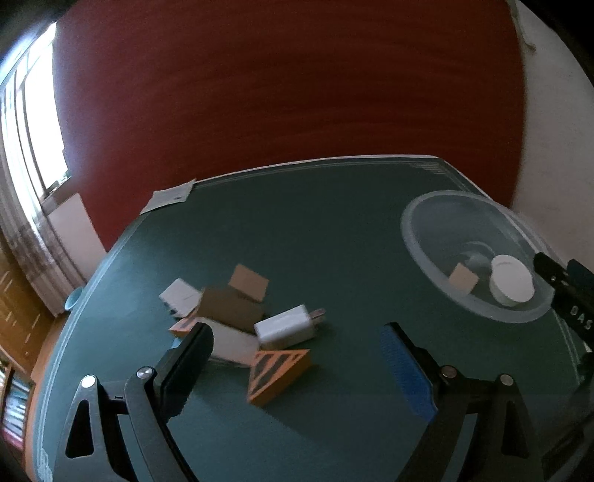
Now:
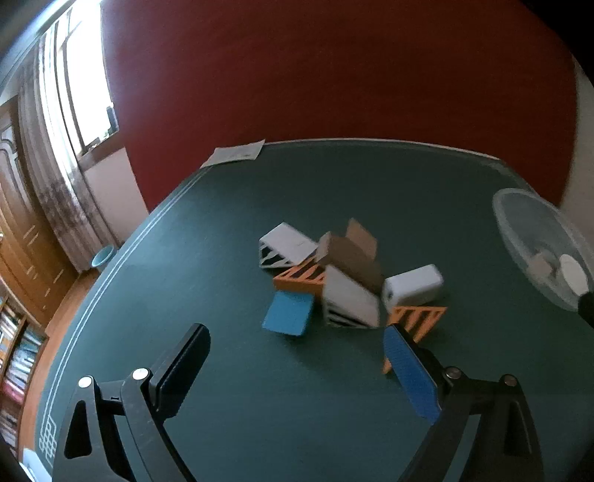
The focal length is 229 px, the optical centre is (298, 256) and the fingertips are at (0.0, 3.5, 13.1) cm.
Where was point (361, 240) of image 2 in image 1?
[248, 284]
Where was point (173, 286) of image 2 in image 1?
[113, 334]
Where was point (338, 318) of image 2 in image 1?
[217, 360]
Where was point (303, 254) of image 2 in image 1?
[190, 306]
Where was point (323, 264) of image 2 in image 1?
[197, 317]
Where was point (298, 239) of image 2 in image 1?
[187, 293]
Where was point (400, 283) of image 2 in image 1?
[266, 327]
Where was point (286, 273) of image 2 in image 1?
[178, 324]
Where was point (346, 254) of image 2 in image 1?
[216, 306]
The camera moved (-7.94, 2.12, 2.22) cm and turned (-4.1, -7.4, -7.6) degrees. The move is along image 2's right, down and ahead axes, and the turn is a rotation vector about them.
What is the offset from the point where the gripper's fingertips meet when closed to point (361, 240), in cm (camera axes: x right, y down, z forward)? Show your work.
Match in image 1: (248, 284)
Lens distortion: small
Without the rotation = (248, 284) rotated by (4.1, 7.4, 7.6) degrees = (276, 262)
Disparity in x = 276 - 361 = -85 px
Pixels from centre = 276 - 298 = -22 px
Depth = (focal length * move right - pixels from centre * move ahead) / disparity = (229 * (-7.94) - (-22) * 2.22) / (-85) = (-1818.26 - (-48.84)) / (-85) = -1769.42 / (-85) = 20.8 cm
Right of the camera: about 5.9 cm
Down from the camera: about -1.5 cm
From the fingertips = (right, down, depth) - fingertips = (5.9, -1.5, 20.8) - (0.0, 3.5, 13.1) = (5.9, -5.0, 7.7) cm
Between the fingers? no
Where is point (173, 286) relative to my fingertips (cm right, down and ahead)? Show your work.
Match in image 1: (113, 334)
Lens distortion: too large to triangulate
Depth: about 21.6 cm
Right of the camera: about -13.3 cm
Down from the camera: about 3.2 cm
From the fingertips = (right, down, depth) - fingertips = (-13.3, 3.2, 21.6) - (0.0, 3.5, 13.1) = (-13.3, -0.3, 8.5) cm
Between the fingers? no
